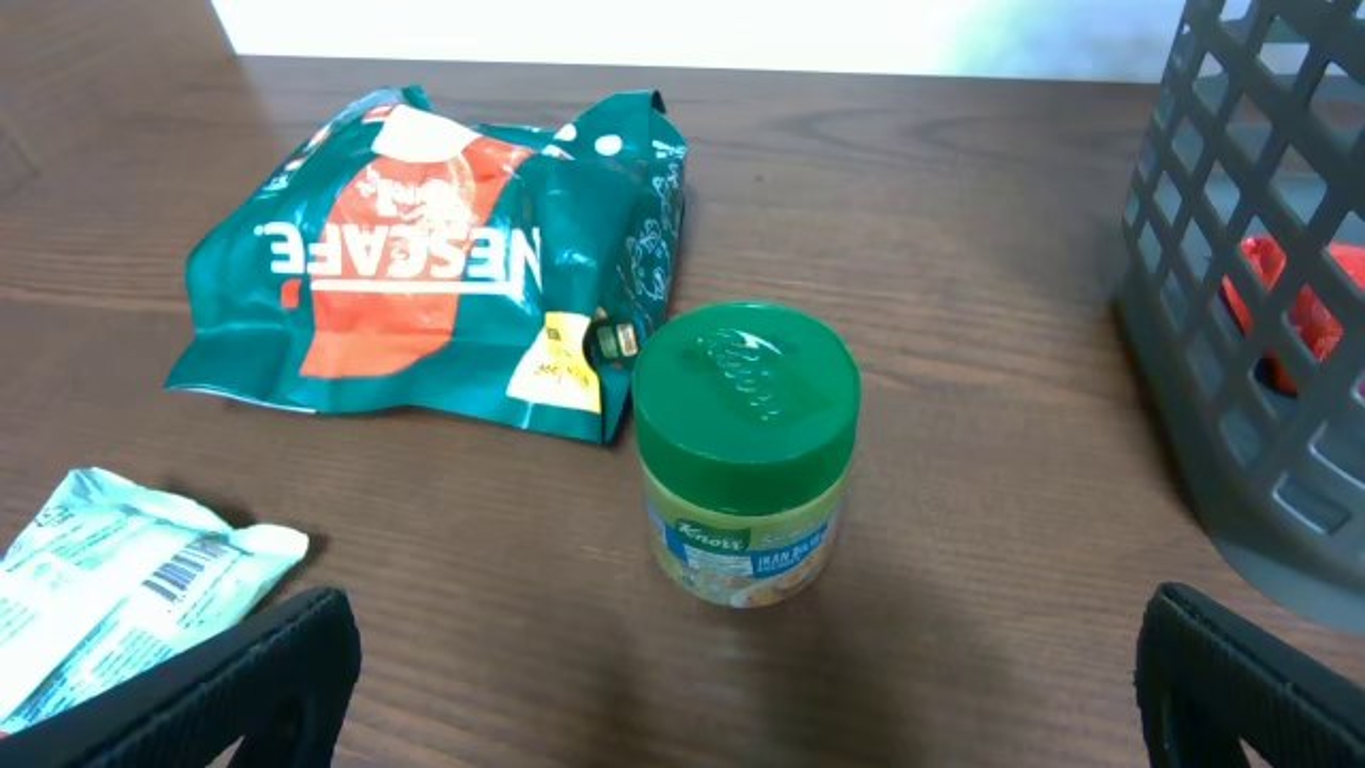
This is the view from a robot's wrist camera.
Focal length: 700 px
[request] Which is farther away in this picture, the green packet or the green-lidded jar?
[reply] The green packet
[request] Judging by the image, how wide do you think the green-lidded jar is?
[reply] 0.06 metres
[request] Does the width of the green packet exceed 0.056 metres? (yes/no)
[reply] Yes
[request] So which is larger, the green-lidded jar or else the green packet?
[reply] The green packet
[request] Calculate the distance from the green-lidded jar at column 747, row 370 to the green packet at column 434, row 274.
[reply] 0.16 metres
